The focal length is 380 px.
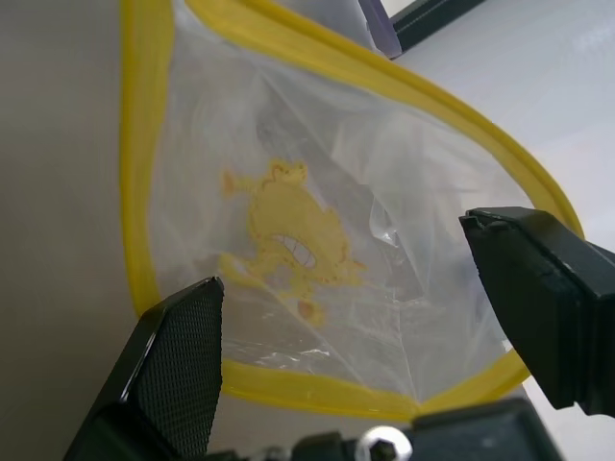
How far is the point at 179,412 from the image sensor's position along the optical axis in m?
0.07

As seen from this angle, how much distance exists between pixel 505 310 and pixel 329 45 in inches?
3.46

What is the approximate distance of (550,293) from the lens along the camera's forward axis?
6.2cm

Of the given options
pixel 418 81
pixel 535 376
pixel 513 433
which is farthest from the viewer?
pixel 418 81

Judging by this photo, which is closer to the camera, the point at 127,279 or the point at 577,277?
the point at 577,277

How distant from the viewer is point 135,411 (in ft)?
0.20

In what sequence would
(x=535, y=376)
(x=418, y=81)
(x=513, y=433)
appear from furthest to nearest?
(x=418, y=81)
(x=535, y=376)
(x=513, y=433)

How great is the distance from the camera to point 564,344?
62mm

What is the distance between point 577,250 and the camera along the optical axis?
6.5cm

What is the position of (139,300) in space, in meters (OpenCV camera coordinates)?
(-0.041, 0.018, 0.096)

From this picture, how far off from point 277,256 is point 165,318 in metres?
0.07

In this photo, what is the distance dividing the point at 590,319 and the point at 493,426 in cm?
2.6

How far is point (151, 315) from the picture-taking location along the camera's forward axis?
0.08 meters

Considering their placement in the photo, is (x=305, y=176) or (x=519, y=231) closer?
(x=519, y=231)

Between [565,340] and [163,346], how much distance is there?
0.234 ft

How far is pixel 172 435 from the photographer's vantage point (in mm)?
70

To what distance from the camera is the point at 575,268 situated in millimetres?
61

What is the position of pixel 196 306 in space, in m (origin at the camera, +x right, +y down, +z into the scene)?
(-0.025, 0.018, 0.091)

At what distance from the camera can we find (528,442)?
4.7 centimetres

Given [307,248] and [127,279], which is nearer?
[127,279]

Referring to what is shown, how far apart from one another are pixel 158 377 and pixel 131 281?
0.04 meters

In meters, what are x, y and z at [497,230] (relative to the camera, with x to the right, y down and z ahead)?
(0.042, 0.000, 0.080)

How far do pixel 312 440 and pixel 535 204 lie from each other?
0.13m
